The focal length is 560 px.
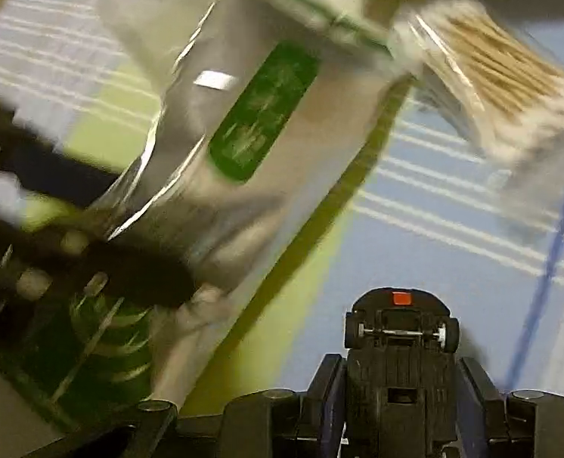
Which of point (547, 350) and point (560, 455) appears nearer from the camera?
point (560, 455)

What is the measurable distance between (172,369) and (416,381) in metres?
0.09

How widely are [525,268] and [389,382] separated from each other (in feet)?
0.30

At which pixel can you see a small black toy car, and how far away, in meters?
[397, 384], 0.122 meters

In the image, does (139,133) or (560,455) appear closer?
(560,455)

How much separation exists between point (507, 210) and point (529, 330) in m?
0.05

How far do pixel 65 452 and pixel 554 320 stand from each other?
16.3cm

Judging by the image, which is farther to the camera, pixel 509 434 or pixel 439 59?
pixel 439 59

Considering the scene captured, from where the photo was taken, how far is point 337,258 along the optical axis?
0.21 m

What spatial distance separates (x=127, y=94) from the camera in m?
0.27

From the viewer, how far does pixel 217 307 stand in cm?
18.7

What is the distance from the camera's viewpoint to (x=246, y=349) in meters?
0.20

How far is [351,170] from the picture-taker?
0.22 m

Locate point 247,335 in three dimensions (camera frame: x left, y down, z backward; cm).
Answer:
(1.3, 3.9, -20.5)

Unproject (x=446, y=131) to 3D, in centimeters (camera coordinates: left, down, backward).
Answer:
(-6.5, -3.9, -21.7)

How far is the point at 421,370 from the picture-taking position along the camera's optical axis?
12.3 cm

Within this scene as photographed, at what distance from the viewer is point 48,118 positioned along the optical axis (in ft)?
0.91

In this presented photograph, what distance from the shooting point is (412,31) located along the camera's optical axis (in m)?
0.21
